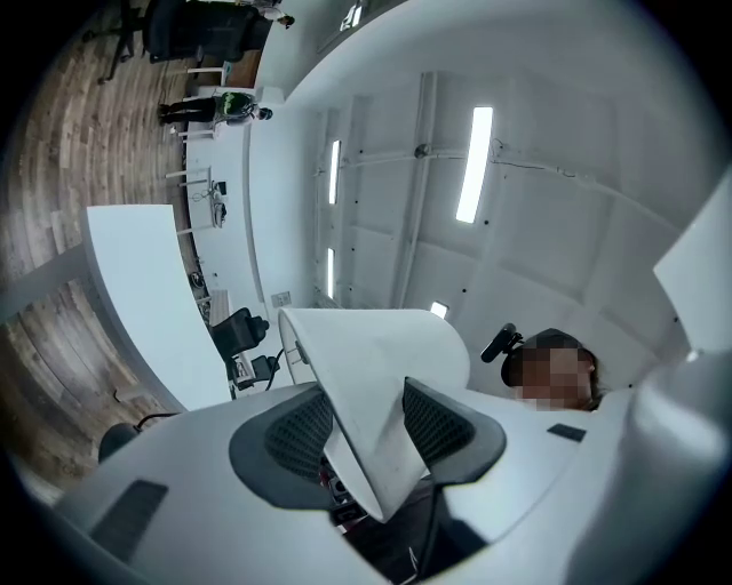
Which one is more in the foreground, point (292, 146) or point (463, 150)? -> Point (463, 150).
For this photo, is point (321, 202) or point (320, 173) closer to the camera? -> Point (320, 173).
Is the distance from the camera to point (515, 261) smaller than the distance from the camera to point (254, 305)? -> Yep.
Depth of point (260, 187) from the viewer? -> 10.6 feet.
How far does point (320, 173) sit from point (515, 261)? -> 13.5 feet.
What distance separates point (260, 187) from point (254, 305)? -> 10.2 feet.
